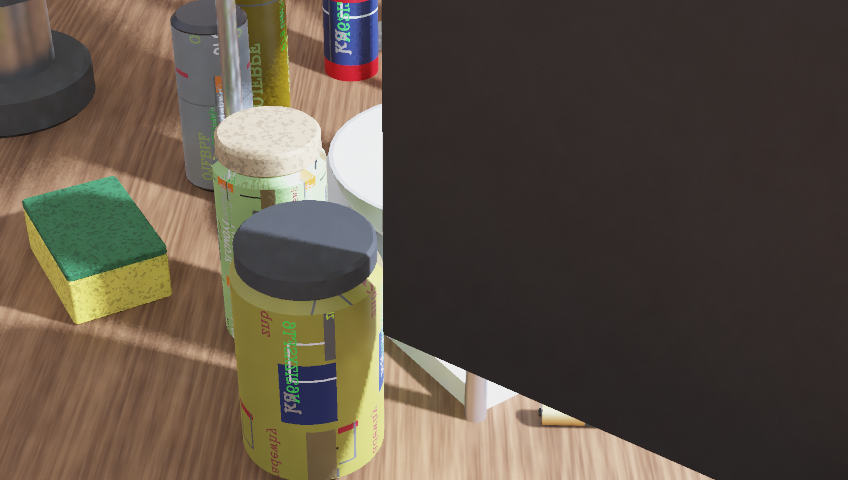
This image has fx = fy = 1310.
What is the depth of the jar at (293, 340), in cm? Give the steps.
Real size ~ 7.7 cm
Opposite edges: (235, 341), (383, 339)
Size in pixels = sqrt((383 - 235)**2 + (341 - 339)**2) = 148 px
Distance from the camera = focal length * real size / size in pixels = 1310 * 7.7 / 148 = 68.2 cm
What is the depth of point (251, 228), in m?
0.677
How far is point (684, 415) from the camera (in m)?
0.583
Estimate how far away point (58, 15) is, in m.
1.218
